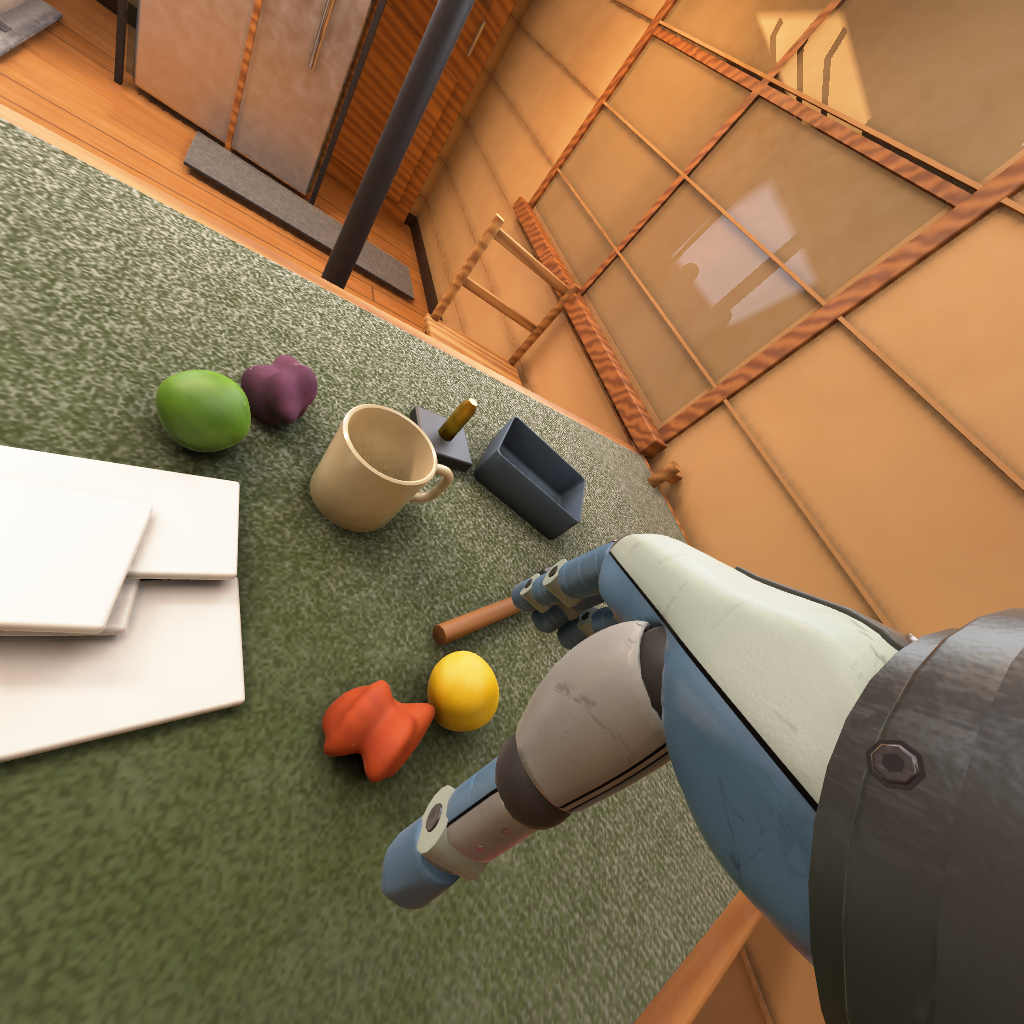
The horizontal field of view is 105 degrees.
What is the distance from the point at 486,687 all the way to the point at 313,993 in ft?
0.60

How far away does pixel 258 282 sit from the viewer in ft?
1.58

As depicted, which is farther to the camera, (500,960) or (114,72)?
(114,72)

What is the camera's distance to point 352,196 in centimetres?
268.8

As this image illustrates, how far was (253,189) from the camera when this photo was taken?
1.89 m

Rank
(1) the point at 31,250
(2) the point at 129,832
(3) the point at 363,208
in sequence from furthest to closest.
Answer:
(3) the point at 363,208 > (1) the point at 31,250 > (2) the point at 129,832

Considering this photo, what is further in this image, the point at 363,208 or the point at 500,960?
the point at 363,208

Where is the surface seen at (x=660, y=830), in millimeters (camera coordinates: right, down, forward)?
(165, 353, 436)

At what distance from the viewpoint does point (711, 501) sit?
3.344 feet

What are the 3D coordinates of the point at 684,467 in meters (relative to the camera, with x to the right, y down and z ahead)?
(0.478, -0.123, 1.090)

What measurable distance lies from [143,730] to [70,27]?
320.2 cm

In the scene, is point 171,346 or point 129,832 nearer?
point 129,832

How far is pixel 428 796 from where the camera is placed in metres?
0.30

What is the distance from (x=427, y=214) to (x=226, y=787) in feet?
11.84

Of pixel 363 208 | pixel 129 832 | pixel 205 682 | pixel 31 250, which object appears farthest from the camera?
pixel 363 208

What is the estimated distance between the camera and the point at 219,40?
169.8cm

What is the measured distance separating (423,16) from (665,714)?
3.49 metres

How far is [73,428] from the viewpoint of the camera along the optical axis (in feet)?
0.92

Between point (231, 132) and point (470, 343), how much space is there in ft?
5.76

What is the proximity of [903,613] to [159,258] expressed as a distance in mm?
1219

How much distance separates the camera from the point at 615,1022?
304 millimetres

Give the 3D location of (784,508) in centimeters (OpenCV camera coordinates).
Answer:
(62.2, -0.8, 89.7)

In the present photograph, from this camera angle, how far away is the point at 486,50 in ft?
7.58
